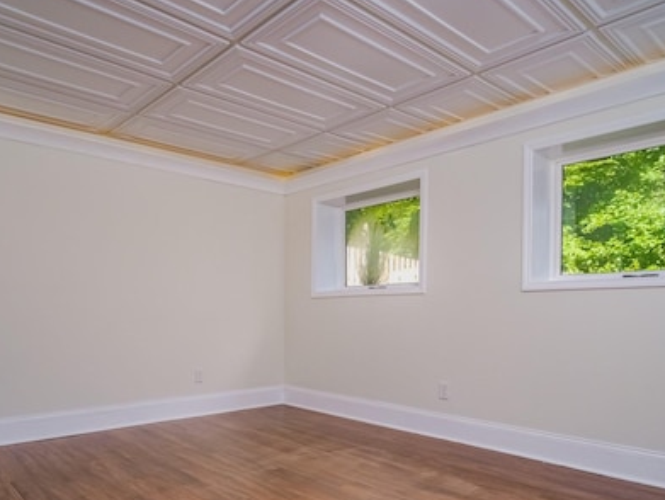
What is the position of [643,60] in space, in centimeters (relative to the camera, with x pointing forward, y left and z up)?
(306, -176, 105)

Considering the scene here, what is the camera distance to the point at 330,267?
4.98 metres

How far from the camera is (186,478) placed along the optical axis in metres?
2.54

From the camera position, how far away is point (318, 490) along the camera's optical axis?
2.45 m

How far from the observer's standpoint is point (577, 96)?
330cm

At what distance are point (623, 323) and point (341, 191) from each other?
2.63 metres

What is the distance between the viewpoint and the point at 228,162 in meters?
4.67

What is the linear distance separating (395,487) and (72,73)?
3097mm

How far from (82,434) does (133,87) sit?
8.61 feet

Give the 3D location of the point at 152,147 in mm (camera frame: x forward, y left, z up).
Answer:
(4156, 1637, 897)

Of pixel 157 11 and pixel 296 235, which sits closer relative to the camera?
pixel 157 11

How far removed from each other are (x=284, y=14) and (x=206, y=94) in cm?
101

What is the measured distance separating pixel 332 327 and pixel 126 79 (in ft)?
9.17

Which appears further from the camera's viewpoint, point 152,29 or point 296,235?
point 296,235

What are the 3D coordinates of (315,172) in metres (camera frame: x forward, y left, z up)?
(4.94, 0.21, 0.76)

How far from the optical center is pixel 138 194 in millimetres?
4046

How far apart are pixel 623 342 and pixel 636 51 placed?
165cm

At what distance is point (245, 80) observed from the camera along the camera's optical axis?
3025 millimetres

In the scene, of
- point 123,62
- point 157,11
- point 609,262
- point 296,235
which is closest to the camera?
point 157,11

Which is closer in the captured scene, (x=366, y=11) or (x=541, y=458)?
(x=366, y=11)

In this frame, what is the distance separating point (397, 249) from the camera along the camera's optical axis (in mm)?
4479

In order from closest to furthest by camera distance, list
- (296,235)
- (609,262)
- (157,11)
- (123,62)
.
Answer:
(157,11) < (123,62) < (609,262) < (296,235)

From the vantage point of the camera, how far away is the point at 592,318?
3097 mm
